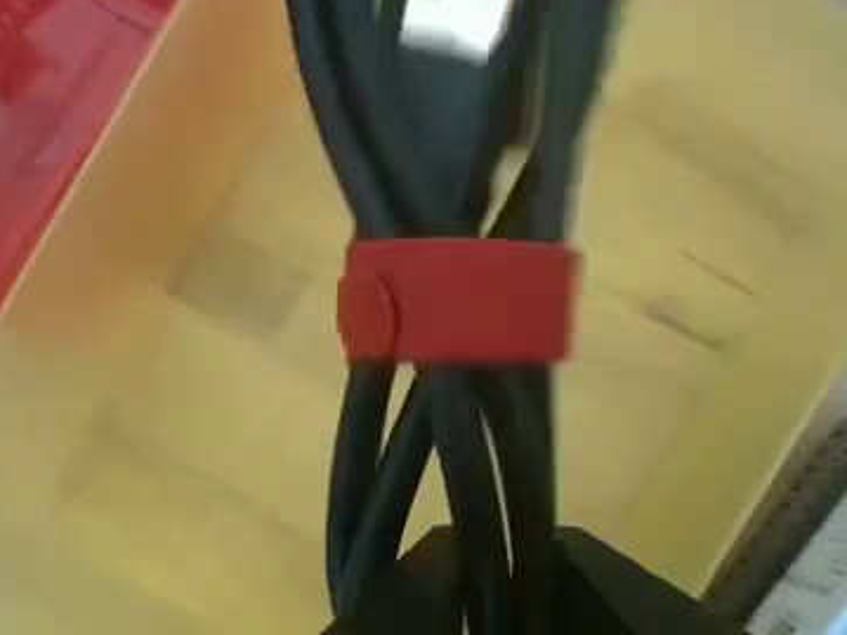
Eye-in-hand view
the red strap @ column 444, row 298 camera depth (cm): 8
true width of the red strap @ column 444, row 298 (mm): 12
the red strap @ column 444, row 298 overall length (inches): 1
